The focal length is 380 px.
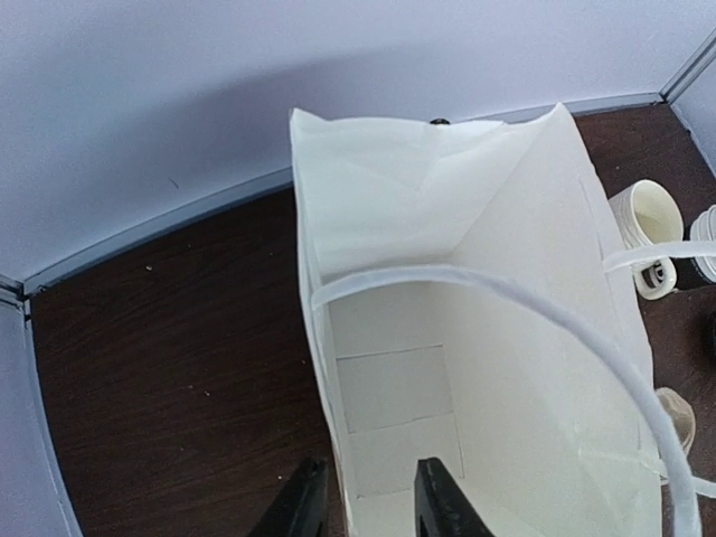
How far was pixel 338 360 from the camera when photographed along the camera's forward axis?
0.362 meters

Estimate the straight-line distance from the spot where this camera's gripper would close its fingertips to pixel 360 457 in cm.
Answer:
26.9

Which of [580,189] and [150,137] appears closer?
[580,189]

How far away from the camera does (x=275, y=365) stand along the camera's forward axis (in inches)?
14.15

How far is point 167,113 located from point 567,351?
34.9cm

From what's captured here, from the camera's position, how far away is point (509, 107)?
470 mm

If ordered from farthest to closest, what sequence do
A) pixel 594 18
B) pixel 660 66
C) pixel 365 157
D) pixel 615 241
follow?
pixel 660 66 → pixel 594 18 → pixel 365 157 → pixel 615 241

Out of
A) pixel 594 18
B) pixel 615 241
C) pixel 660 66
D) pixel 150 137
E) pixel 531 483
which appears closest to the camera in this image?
pixel 615 241

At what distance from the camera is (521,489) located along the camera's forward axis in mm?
204

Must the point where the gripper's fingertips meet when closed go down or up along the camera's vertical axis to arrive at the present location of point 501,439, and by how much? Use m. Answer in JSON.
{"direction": "down", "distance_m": 0.060}

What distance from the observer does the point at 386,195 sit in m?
0.181

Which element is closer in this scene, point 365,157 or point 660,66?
point 365,157

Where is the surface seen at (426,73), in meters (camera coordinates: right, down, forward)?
(0.063, -0.223, 0.362)

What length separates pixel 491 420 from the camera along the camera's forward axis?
258 millimetres

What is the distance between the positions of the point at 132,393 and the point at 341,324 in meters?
0.243

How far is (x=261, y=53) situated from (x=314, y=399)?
31.9 cm

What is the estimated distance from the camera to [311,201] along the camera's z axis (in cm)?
17.6

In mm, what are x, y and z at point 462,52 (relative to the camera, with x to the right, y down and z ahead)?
(100, -242, 342)

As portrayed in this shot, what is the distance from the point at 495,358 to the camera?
0.797 feet

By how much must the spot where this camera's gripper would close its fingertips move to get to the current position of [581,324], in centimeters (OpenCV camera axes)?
(8.3, -3.5, 3.9)

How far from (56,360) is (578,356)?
1.690 ft

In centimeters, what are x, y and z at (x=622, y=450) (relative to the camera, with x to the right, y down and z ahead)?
(9.8, 6.5, 11.2)

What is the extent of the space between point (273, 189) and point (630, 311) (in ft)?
1.272

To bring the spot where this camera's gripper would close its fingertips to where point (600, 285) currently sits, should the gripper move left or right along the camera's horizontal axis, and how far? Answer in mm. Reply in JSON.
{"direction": "right", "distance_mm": 84}

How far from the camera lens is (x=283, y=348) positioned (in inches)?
14.34

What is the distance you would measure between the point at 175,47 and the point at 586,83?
0.551 meters
